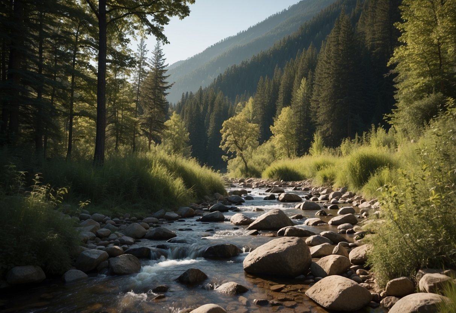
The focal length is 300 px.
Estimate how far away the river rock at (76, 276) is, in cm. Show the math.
Edges: (63, 279), (86, 274)
True size: about 35.3 cm
Size in pixels = sqrt((86 - 63)^2 + (279 - 274)^2) = 24 px
Distance from the camera = focal length * true size / size in pixels = 300 * 35.3 / 24 = 441.2 cm
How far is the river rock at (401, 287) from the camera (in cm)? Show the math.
Edges: (385, 287), (414, 287)
True size: about 33.5 cm
Size in pixels = 414 - 385 = 29 px
Distance from the camera = focal length * true size / size in pixels = 300 * 33.5 / 29 = 346.6 cm
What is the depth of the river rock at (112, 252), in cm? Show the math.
Edges: (103, 249), (123, 249)
True size: about 34.5 cm
Size in pixels = 123 - 103 = 20 px
Distance from the camera = focal length * true size / size in pixels = 300 * 34.5 / 20 = 517.5 cm
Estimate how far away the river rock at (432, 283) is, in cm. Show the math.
Edges: (419, 280), (450, 280)
True size: about 32.1 cm
Size in pixels = 450 - 419 = 31 px
Distance from the camera = focal length * true size / size in pixels = 300 * 32.1 / 31 = 310.6 cm
